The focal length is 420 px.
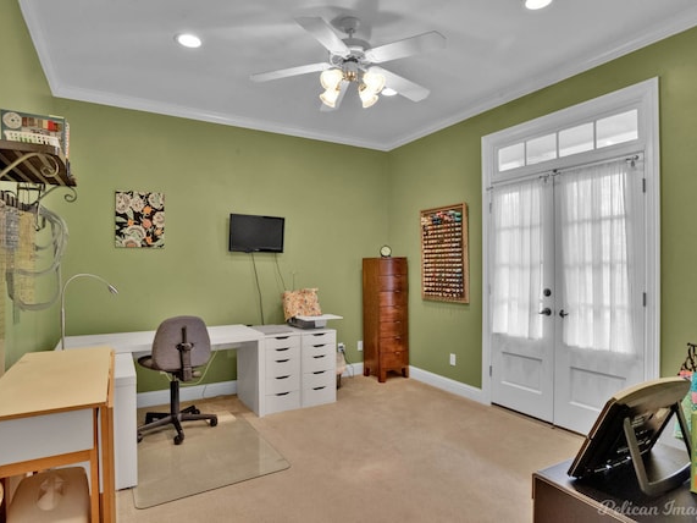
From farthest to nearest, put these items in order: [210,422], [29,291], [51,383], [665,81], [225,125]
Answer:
[225,125] → [210,422] → [665,81] → [29,291] → [51,383]

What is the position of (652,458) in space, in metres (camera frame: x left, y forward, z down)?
(-0.95, 1.31, 0.61)

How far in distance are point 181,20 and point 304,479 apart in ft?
9.59

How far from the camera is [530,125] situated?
139 inches

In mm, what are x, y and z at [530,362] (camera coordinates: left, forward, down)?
(-1548, 3574, 858)

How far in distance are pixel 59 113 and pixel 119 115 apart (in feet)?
1.47

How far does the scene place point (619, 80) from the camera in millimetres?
2944

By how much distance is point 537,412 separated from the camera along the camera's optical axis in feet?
11.5

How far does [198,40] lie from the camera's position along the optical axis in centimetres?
277

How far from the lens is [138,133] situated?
12.4 feet

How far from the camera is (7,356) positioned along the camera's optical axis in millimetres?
1938

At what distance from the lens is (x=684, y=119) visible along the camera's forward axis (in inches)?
104

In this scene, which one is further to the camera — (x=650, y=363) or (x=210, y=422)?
(x=210, y=422)

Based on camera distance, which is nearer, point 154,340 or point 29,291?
point 29,291

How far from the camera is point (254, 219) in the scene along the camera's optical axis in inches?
168

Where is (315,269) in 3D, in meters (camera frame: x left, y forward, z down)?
(0.38, 4.72, 0.09)

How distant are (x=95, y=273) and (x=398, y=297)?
120 inches

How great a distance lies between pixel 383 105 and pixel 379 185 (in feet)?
4.49

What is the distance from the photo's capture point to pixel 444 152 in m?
4.41

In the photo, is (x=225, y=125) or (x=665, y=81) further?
(x=225, y=125)

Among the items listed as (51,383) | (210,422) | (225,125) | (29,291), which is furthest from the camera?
(225,125)

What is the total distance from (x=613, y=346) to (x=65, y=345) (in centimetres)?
403

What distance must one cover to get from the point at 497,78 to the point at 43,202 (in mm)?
3542
